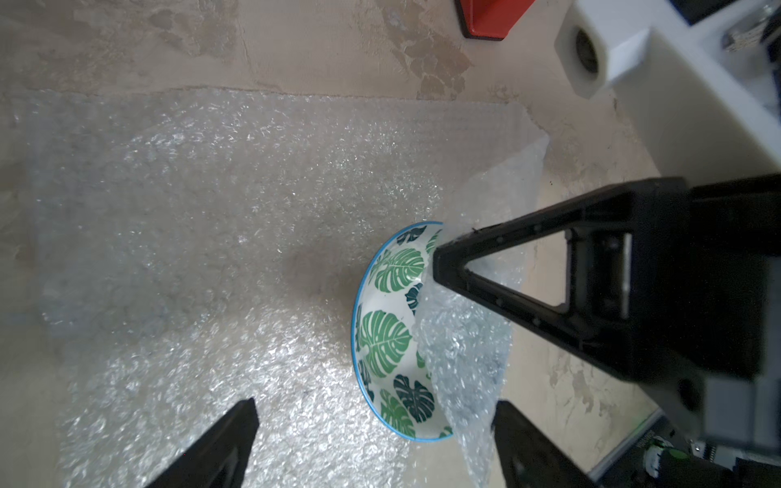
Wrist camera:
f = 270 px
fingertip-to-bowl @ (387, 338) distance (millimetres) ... 107
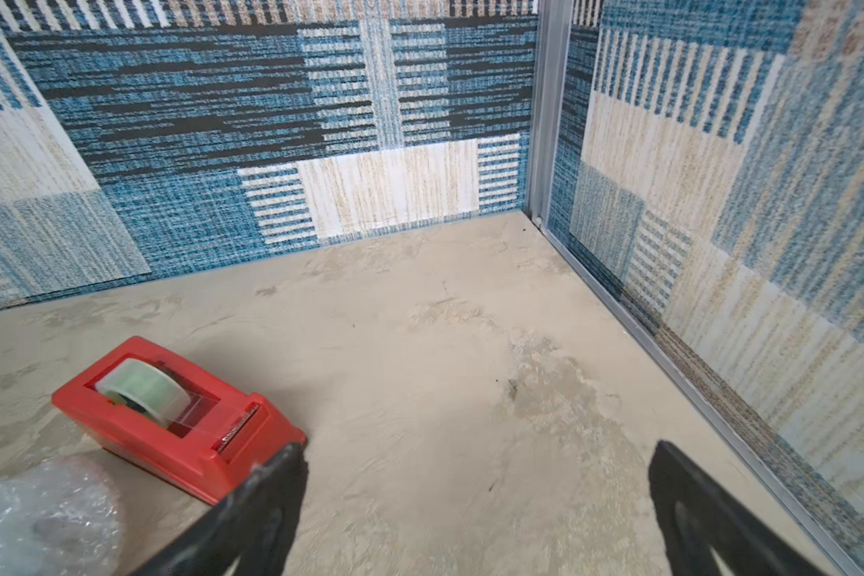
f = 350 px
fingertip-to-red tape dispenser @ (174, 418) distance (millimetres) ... 261
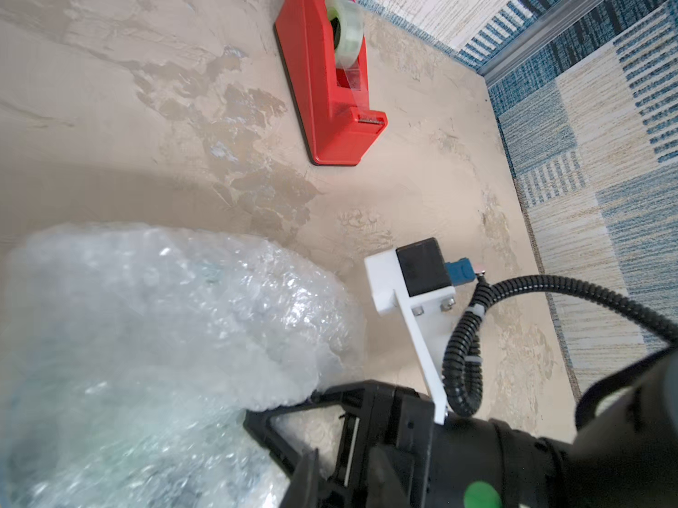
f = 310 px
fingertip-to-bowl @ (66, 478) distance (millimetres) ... 127
